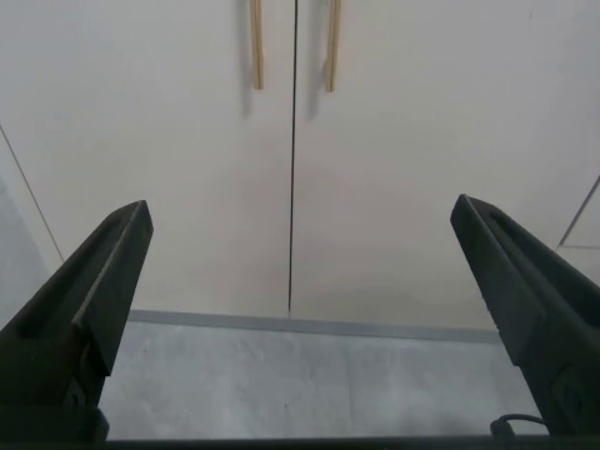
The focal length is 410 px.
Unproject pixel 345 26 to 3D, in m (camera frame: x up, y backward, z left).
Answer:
(0.207, -0.430, -0.047)

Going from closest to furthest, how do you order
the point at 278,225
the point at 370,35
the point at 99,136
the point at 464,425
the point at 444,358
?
1. the point at 370,35
2. the point at 99,136
3. the point at 278,225
4. the point at 464,425
5. the point at 444,358

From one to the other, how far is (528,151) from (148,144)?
0.480m

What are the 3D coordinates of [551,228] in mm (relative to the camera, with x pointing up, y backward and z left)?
(-5, -591, -353)

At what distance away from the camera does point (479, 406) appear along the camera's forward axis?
2.416ft

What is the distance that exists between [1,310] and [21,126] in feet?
0.925

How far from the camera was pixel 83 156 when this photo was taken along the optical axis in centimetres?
53.6

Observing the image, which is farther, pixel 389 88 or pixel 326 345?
pixel 326 345

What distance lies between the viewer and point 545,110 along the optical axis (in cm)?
48.3

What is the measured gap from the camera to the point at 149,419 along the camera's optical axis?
2.284ft

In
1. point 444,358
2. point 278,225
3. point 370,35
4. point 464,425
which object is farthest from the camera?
point 444,358

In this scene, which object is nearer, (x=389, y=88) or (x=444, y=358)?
(x=389, y=88)

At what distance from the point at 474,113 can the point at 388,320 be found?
0.394 meters

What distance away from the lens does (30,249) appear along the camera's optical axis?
2.077 ft

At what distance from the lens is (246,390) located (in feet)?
2.438

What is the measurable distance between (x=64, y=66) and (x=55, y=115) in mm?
70

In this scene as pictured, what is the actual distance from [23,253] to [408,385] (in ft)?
2.311

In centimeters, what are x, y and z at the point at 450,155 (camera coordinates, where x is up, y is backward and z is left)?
(8.6, -52.3, -18.8)

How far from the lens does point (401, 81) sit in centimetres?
46.6

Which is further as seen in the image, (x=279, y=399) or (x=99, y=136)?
(x=279, y=399)

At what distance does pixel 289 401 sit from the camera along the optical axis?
0.731 meters

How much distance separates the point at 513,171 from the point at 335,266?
281mm

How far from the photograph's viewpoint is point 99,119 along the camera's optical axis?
1.646 feet
